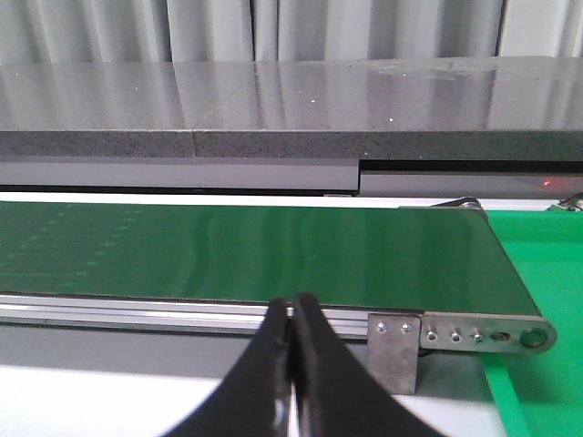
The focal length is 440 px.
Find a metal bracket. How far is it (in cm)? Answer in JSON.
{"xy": [393, 332], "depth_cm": 28.9}
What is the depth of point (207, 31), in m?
1.063
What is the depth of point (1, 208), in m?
0.450
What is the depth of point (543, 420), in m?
0.286
